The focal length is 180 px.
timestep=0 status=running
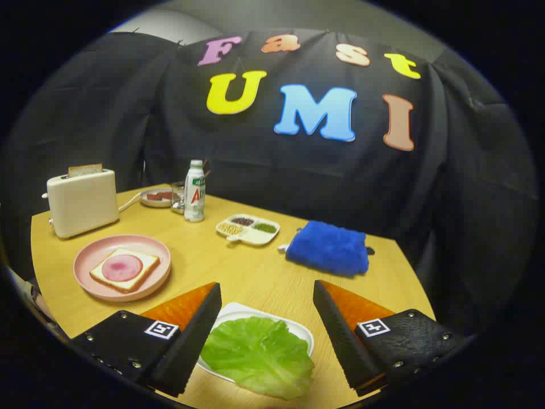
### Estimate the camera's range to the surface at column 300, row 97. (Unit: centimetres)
64

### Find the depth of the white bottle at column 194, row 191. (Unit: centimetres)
48

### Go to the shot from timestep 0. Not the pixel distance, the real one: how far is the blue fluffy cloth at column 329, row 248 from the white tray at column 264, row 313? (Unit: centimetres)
21

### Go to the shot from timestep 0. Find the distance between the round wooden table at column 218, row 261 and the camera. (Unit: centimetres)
36

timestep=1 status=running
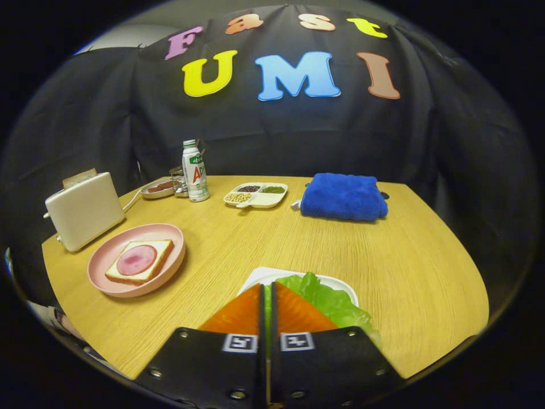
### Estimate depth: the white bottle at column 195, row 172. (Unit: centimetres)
47

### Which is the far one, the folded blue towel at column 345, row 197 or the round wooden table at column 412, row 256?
folded blue towel

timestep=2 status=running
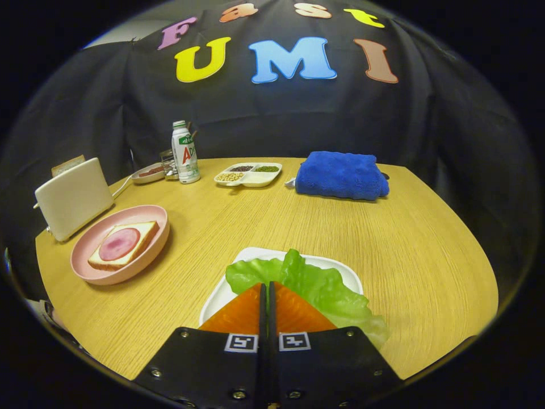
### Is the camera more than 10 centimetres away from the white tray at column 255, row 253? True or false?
True.

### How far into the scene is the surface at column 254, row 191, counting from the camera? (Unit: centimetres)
39

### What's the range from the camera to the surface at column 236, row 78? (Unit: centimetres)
56

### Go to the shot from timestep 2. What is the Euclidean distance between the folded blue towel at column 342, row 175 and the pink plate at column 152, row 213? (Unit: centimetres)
37

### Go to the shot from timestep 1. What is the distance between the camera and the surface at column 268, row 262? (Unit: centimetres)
26

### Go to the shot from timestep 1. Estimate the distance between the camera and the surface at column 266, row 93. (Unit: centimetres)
61

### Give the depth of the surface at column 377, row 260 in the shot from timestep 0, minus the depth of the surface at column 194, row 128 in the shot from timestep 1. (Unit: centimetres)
-31

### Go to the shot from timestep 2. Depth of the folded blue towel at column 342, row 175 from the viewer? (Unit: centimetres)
33

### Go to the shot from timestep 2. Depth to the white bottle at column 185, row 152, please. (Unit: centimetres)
43

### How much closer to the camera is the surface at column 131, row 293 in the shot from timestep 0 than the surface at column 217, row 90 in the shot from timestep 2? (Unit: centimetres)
43

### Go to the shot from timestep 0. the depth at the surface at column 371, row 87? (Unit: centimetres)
54

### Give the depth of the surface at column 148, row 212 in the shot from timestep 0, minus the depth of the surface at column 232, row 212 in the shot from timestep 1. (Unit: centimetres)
9

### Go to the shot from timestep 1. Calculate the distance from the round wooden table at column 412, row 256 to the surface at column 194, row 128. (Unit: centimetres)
95

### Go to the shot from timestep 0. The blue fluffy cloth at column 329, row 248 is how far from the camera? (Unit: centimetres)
37

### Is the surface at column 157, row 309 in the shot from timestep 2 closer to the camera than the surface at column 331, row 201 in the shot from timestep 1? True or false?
True.

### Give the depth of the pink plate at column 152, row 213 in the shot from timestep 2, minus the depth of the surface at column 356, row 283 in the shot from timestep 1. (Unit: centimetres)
9

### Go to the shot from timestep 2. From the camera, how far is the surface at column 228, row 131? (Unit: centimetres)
70

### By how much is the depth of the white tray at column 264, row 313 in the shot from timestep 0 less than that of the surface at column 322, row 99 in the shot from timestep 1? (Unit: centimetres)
35

